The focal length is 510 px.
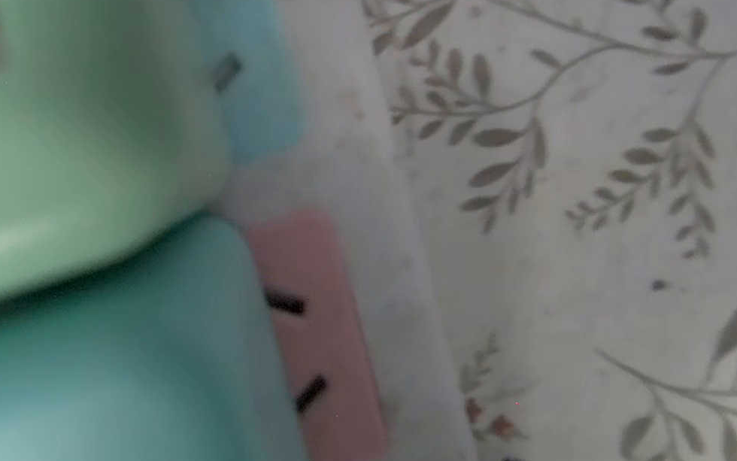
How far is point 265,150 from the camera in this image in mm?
93

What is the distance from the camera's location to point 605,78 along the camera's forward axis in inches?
4.29

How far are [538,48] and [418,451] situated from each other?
0.251 ft

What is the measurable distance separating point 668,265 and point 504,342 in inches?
1.37

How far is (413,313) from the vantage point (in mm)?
104

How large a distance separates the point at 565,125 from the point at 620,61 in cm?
1.5

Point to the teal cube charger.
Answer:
(21, 426)

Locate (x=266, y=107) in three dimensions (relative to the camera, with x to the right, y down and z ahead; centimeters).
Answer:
(-1.9, -2.2, 9.2)

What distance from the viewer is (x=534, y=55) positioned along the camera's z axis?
0.10 meters

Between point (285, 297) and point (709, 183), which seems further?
point (709, 183)

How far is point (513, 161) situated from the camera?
4.19 inches

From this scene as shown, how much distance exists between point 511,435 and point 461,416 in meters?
0.01

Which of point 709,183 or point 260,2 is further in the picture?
point 709,183

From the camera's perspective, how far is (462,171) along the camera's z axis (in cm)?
10.4

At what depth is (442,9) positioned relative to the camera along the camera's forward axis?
100 mm

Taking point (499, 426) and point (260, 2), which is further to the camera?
point (499, 426)

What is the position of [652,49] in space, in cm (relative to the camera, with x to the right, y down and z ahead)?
(5.2, -3.3, 11.0)

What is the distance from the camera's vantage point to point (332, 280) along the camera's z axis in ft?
0.32
